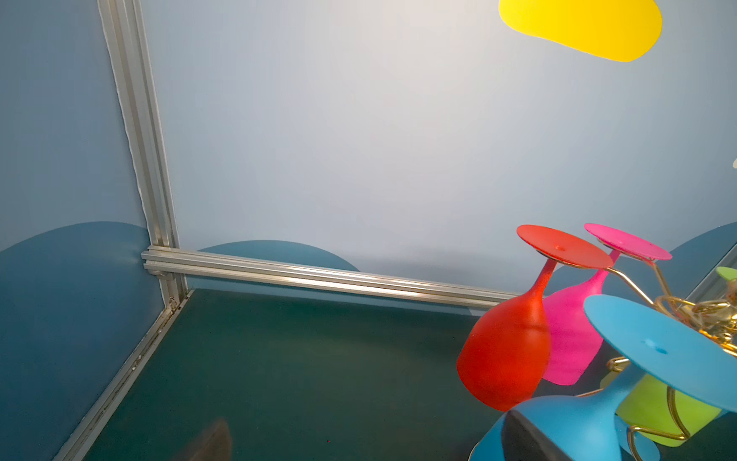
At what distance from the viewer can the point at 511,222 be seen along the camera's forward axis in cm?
55.9

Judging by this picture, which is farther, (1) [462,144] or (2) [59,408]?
(1) [462,144]

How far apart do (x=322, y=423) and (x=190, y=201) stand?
0.398m

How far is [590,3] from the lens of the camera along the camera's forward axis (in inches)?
16.76

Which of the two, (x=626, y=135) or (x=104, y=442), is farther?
(x=626, y=135)

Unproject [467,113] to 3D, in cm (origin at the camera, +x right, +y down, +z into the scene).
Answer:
(15.6, -16.7, 46.9)

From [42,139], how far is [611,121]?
76.7cm

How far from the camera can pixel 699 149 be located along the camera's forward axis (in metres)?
0.528

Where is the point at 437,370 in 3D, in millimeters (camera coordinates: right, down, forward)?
(122, 230, 474)

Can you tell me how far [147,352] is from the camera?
41.1 cm

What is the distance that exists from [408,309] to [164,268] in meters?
0.455

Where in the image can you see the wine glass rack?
(717, 318)

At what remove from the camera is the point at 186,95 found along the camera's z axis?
1.401ft

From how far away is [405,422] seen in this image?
1.264ft

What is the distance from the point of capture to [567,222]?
57.1 centimetres

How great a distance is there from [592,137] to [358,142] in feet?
1.294

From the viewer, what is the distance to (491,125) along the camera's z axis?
480 mm

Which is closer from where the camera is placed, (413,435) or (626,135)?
(413,435)
